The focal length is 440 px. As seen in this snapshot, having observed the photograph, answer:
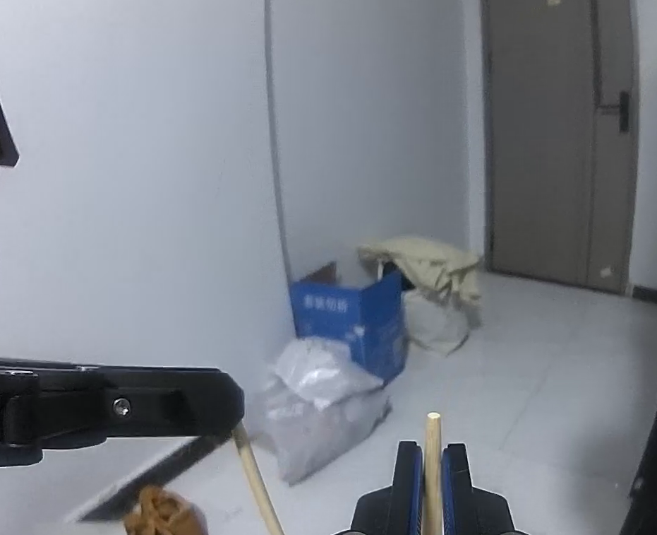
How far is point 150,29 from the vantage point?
949mm

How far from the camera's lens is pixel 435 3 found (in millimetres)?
1868

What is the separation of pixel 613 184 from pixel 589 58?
0.691m

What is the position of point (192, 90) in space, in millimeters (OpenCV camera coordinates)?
(-390, -484, 1084)

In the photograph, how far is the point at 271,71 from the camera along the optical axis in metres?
1.267

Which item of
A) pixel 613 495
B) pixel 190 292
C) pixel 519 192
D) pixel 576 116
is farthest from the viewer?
pixel 519 192

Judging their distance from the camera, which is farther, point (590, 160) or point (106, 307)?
point (590, 160)

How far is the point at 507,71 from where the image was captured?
2088mm

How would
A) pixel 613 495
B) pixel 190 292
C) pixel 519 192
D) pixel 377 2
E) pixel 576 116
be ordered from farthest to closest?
pixel 519 192 > pixel 576 116 > pixel 377 2 > pixel 190 292 > pixel 613 495

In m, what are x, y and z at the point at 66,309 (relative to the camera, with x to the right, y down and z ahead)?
(-0.638, 0.066, 0.907)

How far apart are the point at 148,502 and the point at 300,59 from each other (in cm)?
135.9

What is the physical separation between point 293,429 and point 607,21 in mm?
2293

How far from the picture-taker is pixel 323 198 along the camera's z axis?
5.010 feet

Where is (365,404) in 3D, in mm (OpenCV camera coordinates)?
(99, 389, 1197)

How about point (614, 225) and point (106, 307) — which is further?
point (614, 225)

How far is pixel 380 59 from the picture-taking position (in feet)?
5.376

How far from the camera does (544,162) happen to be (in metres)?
2.083

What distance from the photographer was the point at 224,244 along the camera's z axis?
1233 millimetres

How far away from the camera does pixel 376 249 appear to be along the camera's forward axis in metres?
1.649

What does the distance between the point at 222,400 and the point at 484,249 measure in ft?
8.132

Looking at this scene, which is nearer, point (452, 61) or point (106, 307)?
point (106, 307)

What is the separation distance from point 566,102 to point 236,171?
5.613 ft

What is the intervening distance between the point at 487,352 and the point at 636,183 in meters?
1.217
